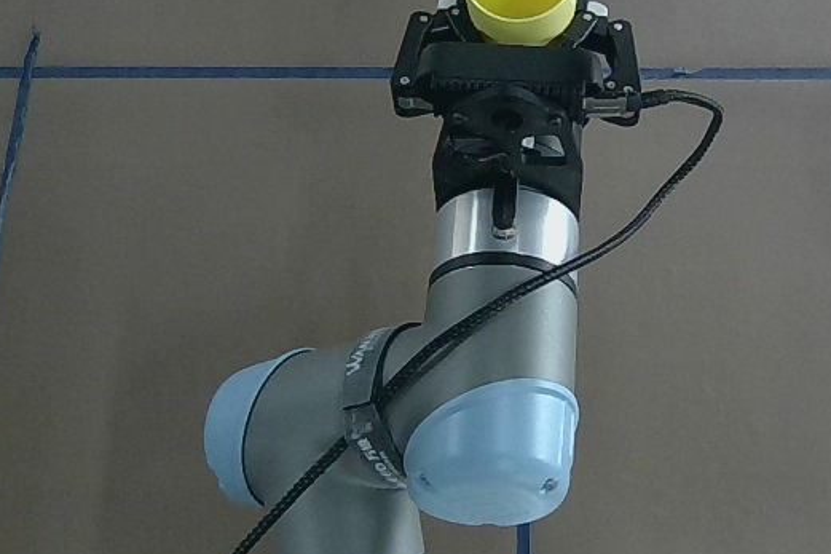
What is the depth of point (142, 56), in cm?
90.0
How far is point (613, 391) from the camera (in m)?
0.807
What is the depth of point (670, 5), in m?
0.925
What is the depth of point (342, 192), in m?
0.862
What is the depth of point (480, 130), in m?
0.526
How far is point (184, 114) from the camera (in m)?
0.886
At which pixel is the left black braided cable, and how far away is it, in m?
(225, 553), 0.764 m
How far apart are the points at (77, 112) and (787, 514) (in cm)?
62.2
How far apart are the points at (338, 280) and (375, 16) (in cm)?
22.6
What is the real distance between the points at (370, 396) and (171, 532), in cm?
32.4
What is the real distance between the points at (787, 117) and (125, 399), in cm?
54.4
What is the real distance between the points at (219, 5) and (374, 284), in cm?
28.1
